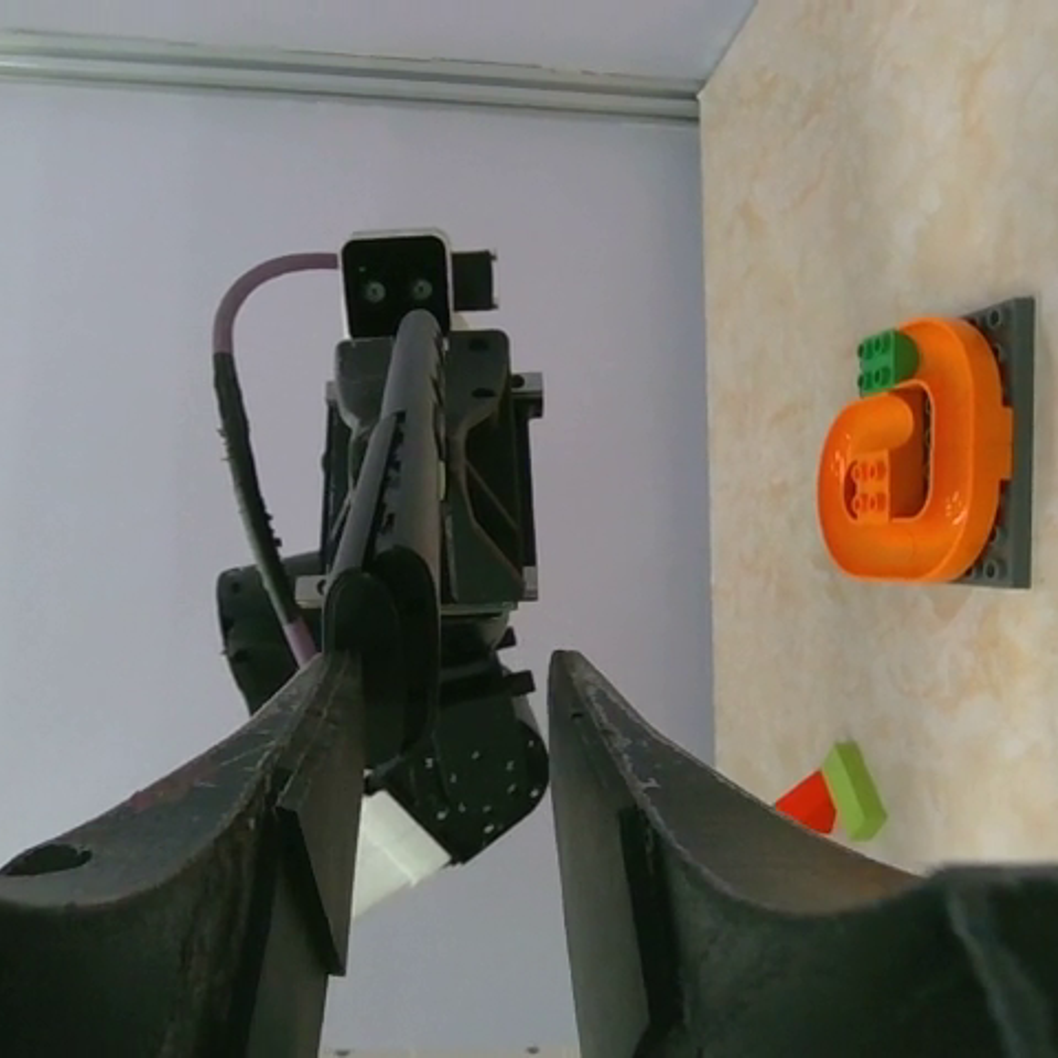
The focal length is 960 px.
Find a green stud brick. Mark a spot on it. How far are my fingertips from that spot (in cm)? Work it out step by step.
Where the fingertips would meet: at (451, 667), depth ≈ 14.9 cm
Green stud brick: at (849, 781), depth ≈ 54.2 cm
Ahead = object depth − fingertip depth = 54.2 − 14.9 = 39.3 cm
Right of the fingertips ≈ 21.7 cm
Down from the fingertips ≈ 12.0 cm
Distance = √(ahead² + right² + down²) = √(39.3² + 21.7² + 12.0²) = 46.5 cm
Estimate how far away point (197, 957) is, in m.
0.061
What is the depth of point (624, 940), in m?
0.080
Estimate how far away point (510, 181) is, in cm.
87.6
